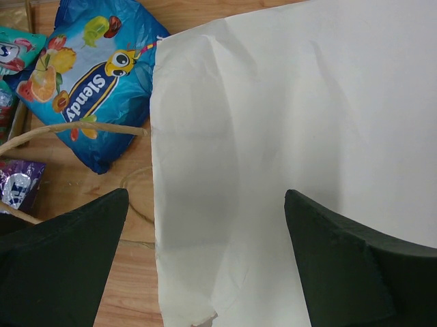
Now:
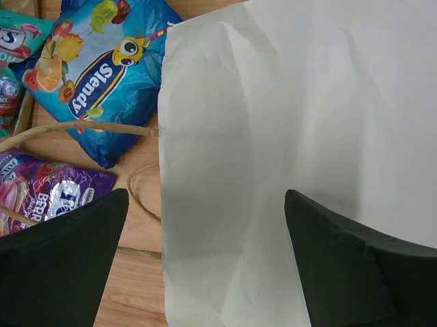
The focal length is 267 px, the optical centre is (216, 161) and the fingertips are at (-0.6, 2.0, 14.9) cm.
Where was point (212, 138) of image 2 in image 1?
[200, 138]
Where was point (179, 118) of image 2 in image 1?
[170, 120]
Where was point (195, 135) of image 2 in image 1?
[184, 135]
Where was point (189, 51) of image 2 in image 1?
[177, 61]
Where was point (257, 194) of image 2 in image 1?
[242, 189]
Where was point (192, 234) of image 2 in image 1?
[183, 226]
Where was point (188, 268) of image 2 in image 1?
[181, 258]
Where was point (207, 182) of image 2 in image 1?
[196, 178]
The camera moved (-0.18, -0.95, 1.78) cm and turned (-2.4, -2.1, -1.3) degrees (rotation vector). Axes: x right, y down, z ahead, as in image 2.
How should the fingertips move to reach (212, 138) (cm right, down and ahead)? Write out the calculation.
In image 1: (200, 138)
Lens distortion: small
With the camera's turn undone = (200, 138) rotated by (2.4, 2.1, 1.3) degrees = (210, 126)
Shift in y = 126 - 138 = -12 px
Pixels from centre = 126 - 161 = -35 px
Depth = (focal length · move down - pixels from centre · move ahead) / shift = (267 · (-0.95) - (-35) · 1.78) / (-12) = (-253.65 - (-62.3)) / (-12) = -191.35 / (-12) = 15.9 cm
Right of the camera = (x - centre x) · depth / focal length = (212 - 216) · 15.9 / 267 = -0.2 cm
Down from the camera = (y - centre y) · depth / focal length = (138 - 161) · 15.9 / 267 = -1.4 cm
From the fingertips = (right, down, depth) - fingertips = (-0.2, -1.4, 15.9) - (-0.6, 2.0, 14.9) = (0.4, -3.4, 1.0) cm
Between the fingers? no
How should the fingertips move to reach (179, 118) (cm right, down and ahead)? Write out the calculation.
In image 1: (170, 120)
Lens distortion: small
With the camera's turn undone = (170, 120) rotated by (2.4, 2.1, 1.3) degrees = (181, 108)
Shift in y = 108 - 118 = -10 px
Pixels from centre = 108 - 161 = -53 px
Depth = (focal length · move down - pixels from centre · move ahead) / shift = (267 · (-0.95) - (-53) · 1.78) / (-10) = (-253.65 - (-94.34)) / (-10) = -159.31 / (-10) = 15.9 cm
Right of the camera = (x - centre x) · depth / focal length = (179 - 216) · 15.9 / 267 = -2.2 cm
Down from the camera = (y - centre y) · depth / focal length = (118 - 161) · 15.9 / 267 = -2.6 cm
From the fingertips = (right, down, depth) - fingertips = (-2.2, -2.6, 15.9) - (-0.6, 2.0, 14.9) = (-1.6, -4.6, 1.0) cm
Between the fingers? no
